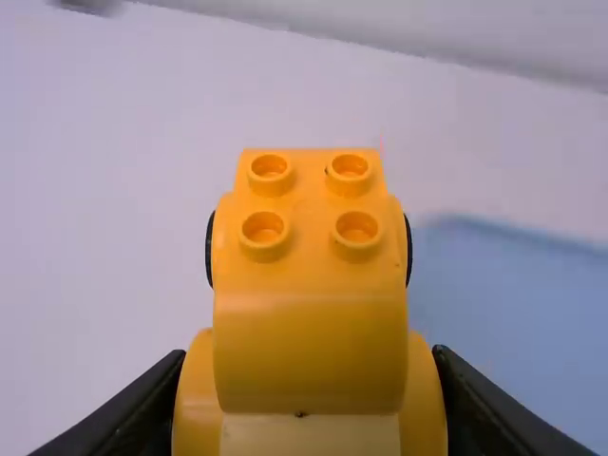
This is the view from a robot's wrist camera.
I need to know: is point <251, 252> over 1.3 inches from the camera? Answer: Yes.
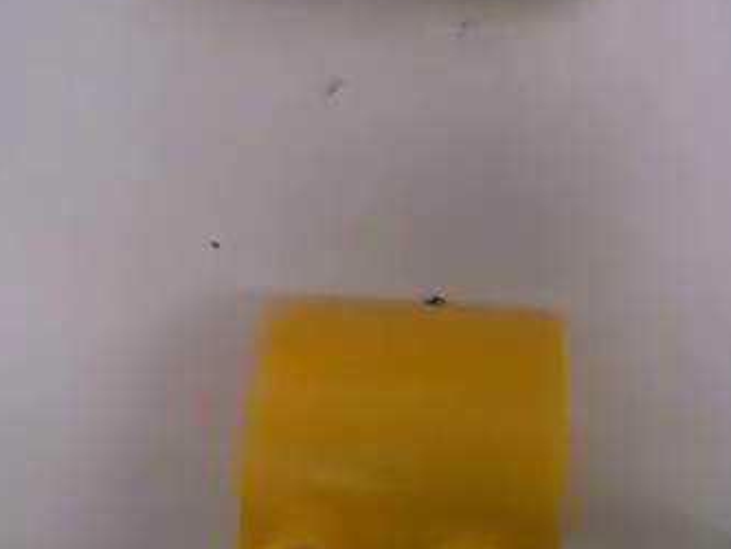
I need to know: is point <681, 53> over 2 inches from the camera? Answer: Yes.
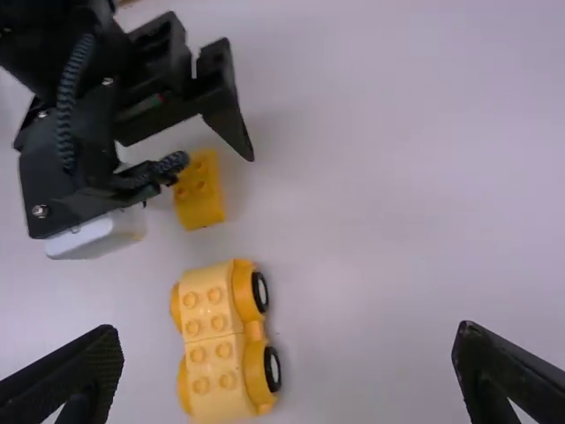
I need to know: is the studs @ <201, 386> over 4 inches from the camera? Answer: Yes.
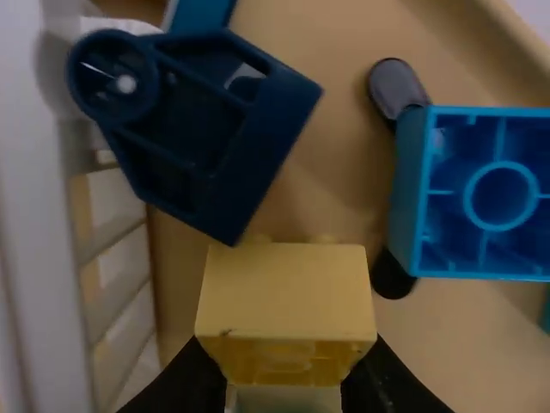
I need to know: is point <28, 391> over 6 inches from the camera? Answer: No.
